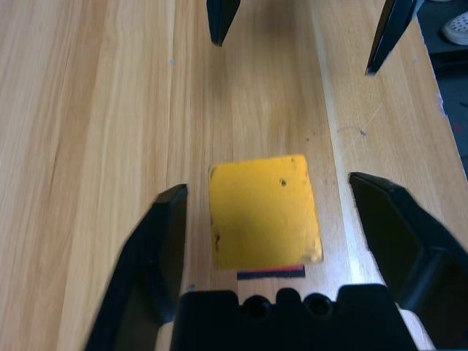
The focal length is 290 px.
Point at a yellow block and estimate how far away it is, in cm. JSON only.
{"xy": [262, 205], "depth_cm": 13.0}
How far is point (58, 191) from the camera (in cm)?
25.3
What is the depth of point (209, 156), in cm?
24.4
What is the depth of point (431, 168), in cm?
21.5
